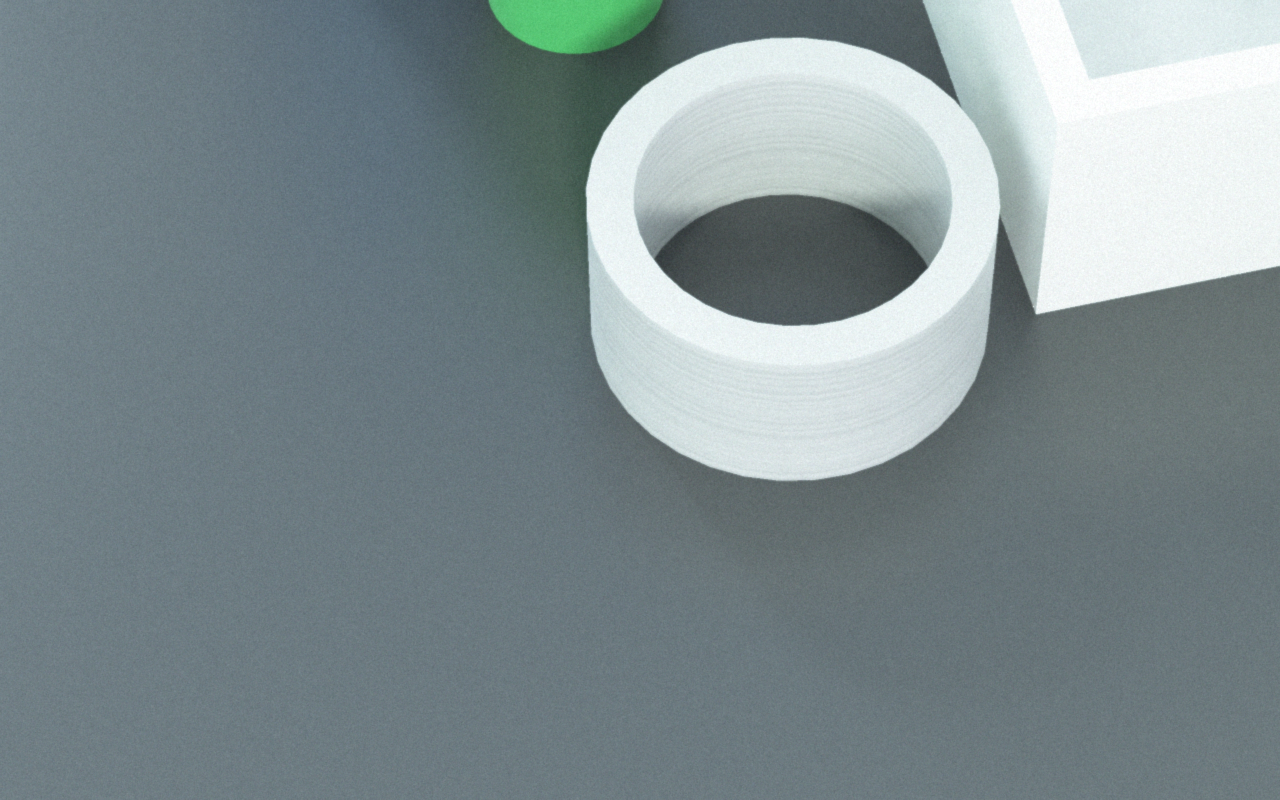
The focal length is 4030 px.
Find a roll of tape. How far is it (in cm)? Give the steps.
Position in the image: (791, 146)
Endpoints: (793, 38), (793, 479)
Size in the image = 479 - 38 = 441 px
Actual size ~ 10.9 cm
Depth = focal length * actual size / size in the image = 4030 * 10.9 / 441 = 99.6 cm
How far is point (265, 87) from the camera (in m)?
1.042
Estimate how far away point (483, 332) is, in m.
0.996
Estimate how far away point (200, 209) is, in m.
1.019
